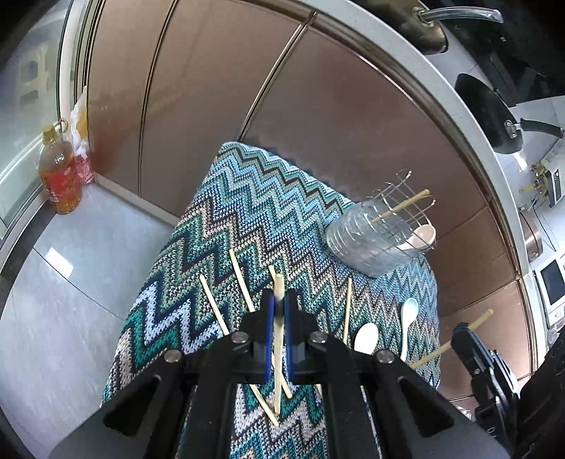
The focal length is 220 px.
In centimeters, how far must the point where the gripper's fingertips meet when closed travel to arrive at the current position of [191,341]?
13.0

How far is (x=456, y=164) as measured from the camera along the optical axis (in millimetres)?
322

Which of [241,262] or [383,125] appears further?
[383,125]

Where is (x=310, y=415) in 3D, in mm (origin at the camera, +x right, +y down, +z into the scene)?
(37, 214, 195)

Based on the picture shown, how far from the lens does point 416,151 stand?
0.339m

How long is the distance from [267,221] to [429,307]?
0.434 metres

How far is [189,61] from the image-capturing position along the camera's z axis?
286 millimetres

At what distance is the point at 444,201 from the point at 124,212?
3.275ft

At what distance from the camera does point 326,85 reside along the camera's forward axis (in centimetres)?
29.6

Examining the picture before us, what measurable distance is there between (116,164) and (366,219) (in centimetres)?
72.6

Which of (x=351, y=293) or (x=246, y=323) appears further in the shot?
(x=351, y=293)

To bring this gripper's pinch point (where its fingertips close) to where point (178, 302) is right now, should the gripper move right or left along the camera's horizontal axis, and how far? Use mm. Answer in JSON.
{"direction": "left", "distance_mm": 107}

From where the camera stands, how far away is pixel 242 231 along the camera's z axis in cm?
28.7

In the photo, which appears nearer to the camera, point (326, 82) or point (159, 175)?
point (326, 82)

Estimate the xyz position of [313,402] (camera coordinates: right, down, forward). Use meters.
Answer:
(0.042, 0.202, 0.207)

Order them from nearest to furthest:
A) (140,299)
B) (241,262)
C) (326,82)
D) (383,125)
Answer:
(140,299)
(241,262)
(326,82)
(383,125)

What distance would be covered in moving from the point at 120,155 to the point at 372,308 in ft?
2.483

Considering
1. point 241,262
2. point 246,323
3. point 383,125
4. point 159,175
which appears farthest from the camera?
point 159,175

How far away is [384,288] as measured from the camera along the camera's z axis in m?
0.374

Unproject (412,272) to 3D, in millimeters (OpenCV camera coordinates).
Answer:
(314, 82, 442)

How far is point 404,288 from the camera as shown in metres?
0.400

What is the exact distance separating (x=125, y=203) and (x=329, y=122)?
2.461 feet

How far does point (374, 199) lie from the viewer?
0.273 metres

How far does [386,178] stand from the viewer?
0.406 m

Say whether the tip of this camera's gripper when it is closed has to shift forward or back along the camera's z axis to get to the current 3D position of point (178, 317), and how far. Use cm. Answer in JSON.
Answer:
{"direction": "forward", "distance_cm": 6.6}

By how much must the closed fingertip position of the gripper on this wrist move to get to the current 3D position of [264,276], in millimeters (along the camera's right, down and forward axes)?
(-19, 15, 141)

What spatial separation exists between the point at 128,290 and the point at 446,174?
0.908m
